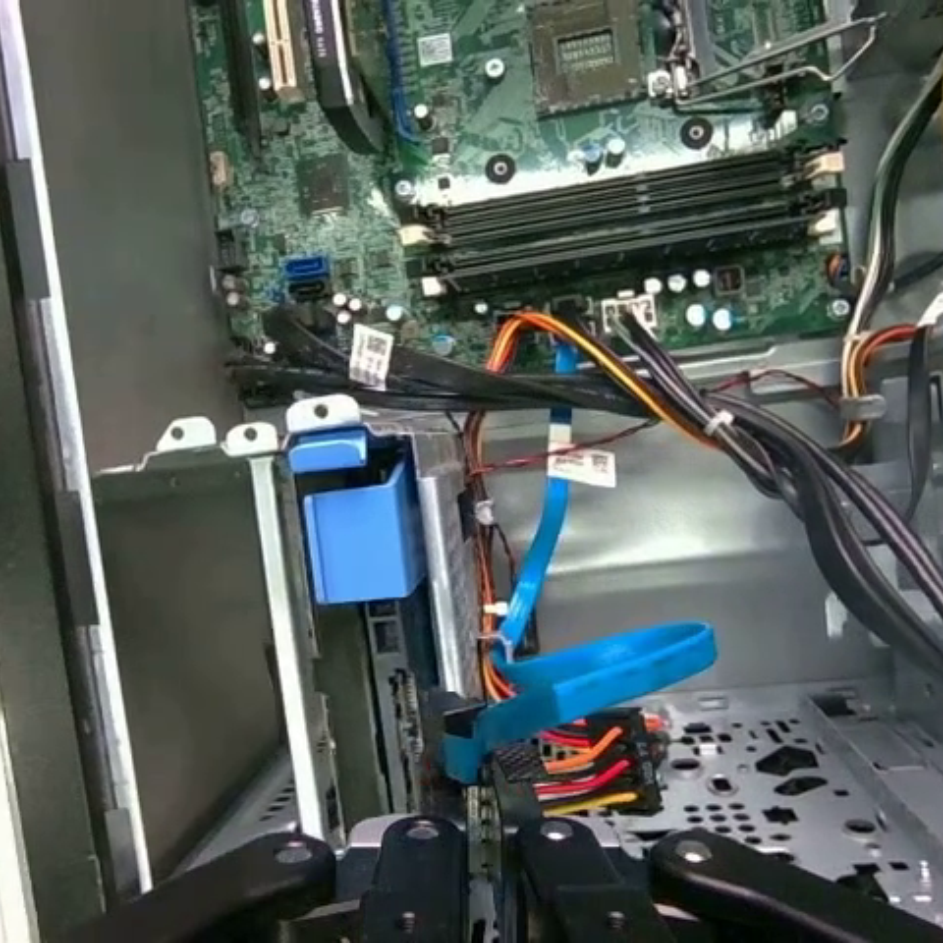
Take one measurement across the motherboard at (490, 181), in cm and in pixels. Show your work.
Actual size ~ 24.4 cm
Edges: (213, 181), (839, 181)
Size in pixels = 839 - 213 = 626 px
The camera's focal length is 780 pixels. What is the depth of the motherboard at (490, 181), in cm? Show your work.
Distance from the camera = focal length * actual size / size in pixels = 780 * 24.4 / 626 = 30.4 cm
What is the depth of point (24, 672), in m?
0.179
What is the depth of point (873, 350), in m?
0.271
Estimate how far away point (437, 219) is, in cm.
30.0
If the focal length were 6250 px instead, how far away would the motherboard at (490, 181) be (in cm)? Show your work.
Distance from the camera = focal length * actual size / size in pixels = 6250 * 24.4 / 626 = 243.6 cm
